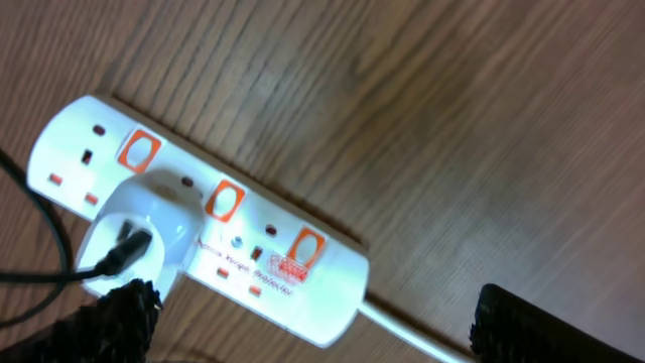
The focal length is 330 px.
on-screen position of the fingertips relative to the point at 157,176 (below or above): below
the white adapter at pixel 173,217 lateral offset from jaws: 69 mm left
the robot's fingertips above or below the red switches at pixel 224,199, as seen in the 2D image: below
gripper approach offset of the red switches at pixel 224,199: 93 mm
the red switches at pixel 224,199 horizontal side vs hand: left
